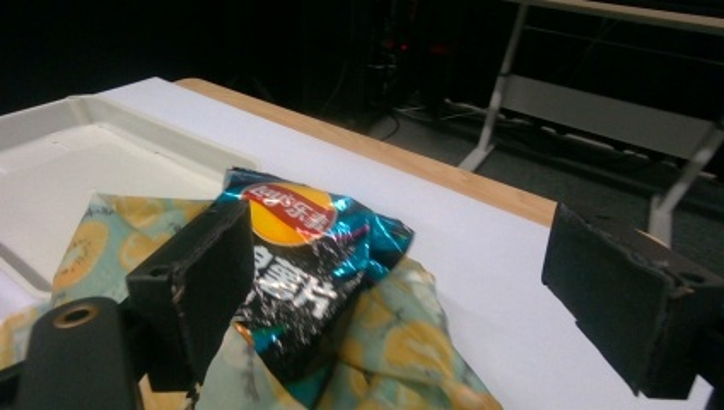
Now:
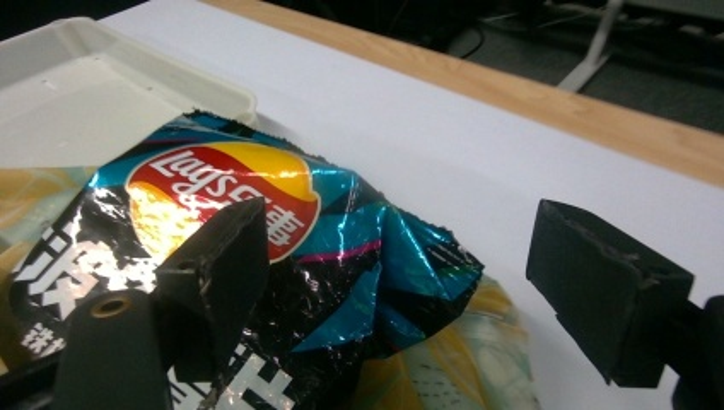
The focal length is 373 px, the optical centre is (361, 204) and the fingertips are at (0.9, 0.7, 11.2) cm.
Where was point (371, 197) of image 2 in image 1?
[361, 207]
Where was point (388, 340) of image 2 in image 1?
[370, 277]
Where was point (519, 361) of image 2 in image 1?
[430, 288]
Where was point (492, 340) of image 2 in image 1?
[417, 279]
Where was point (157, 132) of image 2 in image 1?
[231, 177]
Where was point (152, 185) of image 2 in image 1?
[255, 200]
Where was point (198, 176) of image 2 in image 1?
[275, 197]
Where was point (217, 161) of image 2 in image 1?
[282, 190]
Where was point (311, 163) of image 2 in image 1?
[328, 193]
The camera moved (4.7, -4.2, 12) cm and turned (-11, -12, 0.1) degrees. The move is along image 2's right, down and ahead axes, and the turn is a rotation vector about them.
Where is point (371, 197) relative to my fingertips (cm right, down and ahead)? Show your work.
Same point in image 1: (361, 207)
Lens distortion: small
With the camera's turn undone = (361, 207) rotated by (11, 12, -0.1) degrees = (441, 134)
Shift in x = 441 - 371 = 70 px
Pixels from centre = 441 - 361 = 80 px
Depth = (focal length × move right - pixels from centre × move ahead) / shift = (373 × 4.7 - 80 × 12) / 70 = (1753.1 - 960) / 70 = 793.1 / 70 = 11.3 cm
Right of the camera = (x - centre x) × depth / focal length = (371 - 361) × 11.3 / 373 = 0.3 cm
Down from the camera = (y - centre y) × depth / focal length = (197 - 204) × 11.3 / 373 = -0.2 cm
From the fingertips = (right, down, depth) - fingertips = (0.3, -0.2, 11.3) - (0.9, 0.7, 11.2) = (-0.6, -0.9, 0.1) cm
Between the fingers? yes
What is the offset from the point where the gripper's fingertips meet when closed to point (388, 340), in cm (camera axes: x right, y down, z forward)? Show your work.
Same point in image 1: (370, 277)
Lens distortion: small
With the camera's turn undone = (370, 277) rotated by (11, 12, -0.1) degrees = (449, 205)
Shift in y = 205 - 340 = -135 px
Pixels from centre = 205 - 204 = 1 px
Depth = (focal length × move down - pixels from centre × move ahead) / shift = (373 × (-4.2) - 1 × 12) / (-135) = (-1566.6 - 12) / (-135) = -1578.6 / (-135) = 11.7 cm
Right of the camera = (x - centre x) × depth / focal length = (388 - 361) × 11.7 / 373 = 0.8 cm
Down from the camera = (y - centre y) × depth / focal length = (340 - 204) × 11.7 / 373 = 4.3 cm
From the fingertips = (right, down, depth) - fingertips = (0.8, 4.3, 11.7) - (0.9, 0.7, 11.2) = (-0.1, 3.6, 0.5) cm
Between the fingers? no
